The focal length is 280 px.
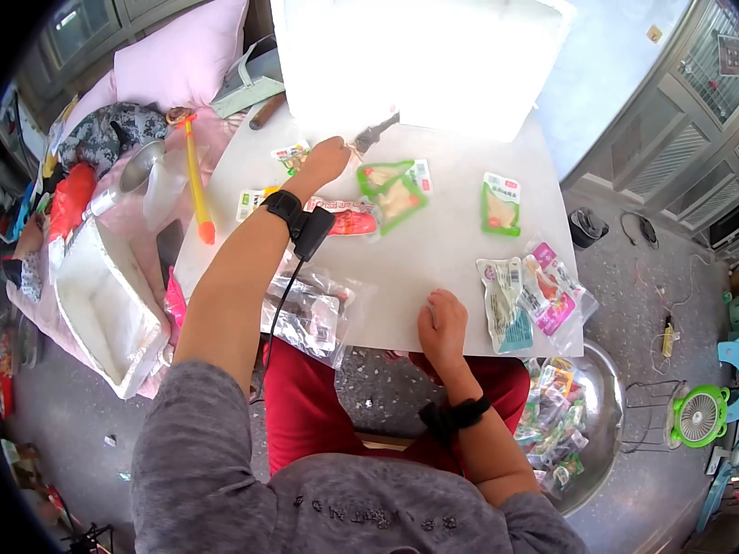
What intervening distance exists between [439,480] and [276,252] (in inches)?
12.56

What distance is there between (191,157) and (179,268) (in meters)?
0.312

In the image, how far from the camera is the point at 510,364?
0.483 m

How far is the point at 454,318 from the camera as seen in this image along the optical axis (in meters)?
0.379

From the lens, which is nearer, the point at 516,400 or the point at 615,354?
the point at 516,400

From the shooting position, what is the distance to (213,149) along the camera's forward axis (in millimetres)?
604

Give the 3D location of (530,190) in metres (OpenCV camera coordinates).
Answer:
(0.339, -0.186, 0.512)

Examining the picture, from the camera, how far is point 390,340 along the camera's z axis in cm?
43.4

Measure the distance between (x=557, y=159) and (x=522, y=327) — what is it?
955 mm

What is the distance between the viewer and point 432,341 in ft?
1.209

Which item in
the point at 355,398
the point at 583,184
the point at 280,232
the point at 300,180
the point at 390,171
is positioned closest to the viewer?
the point at 280,232

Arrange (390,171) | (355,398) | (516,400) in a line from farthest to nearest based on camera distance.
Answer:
(355,398), (390,171), (516,400)

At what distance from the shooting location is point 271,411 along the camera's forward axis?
415 mm

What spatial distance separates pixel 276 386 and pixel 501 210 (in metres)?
0.517

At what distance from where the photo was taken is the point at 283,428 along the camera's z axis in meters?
0.396

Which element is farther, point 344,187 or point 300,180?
point 344,187

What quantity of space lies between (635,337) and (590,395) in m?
0.461

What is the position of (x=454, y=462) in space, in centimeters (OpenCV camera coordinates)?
(12.7, 29.1, 35.7)

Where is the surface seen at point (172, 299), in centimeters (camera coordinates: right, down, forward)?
(-37.2, 4.2, 43.7)

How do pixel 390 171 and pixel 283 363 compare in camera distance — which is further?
pixel 390 171

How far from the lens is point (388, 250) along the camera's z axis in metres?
0.475

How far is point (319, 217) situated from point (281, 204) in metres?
0.056

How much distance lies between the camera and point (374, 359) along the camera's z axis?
0.858 meters
